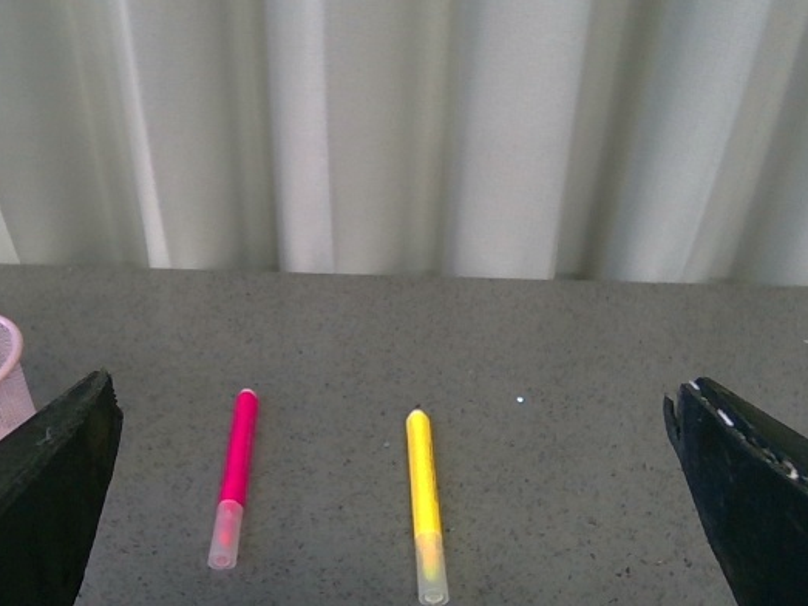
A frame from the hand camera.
Q1. So in this shot, is the pink pen near [221, 558] right or left of the yellow marker near [431, 571]?
A1. left

Q2. Would a 0.1 meters forward shift leave the gripper's fingertips beyond the pink pen near [221, 558]?
A2. no

Q3. Should the gripper go up or down in the frame to approach the yellow marker near [431, 571]?
A3. down

